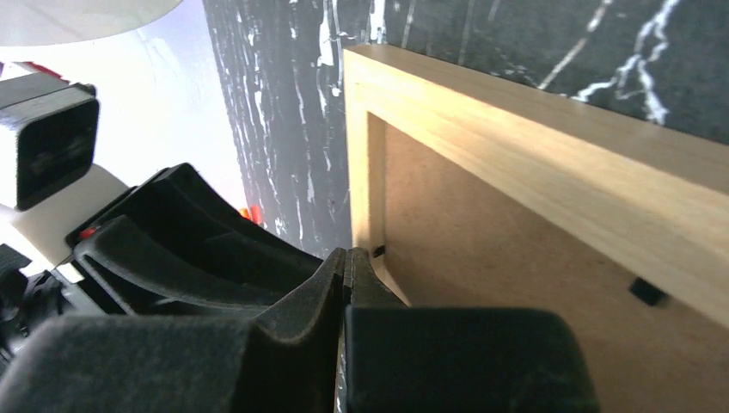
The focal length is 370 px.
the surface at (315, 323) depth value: 7 centimetres
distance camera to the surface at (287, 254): 20 centimetres
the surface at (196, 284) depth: 16 centimetres
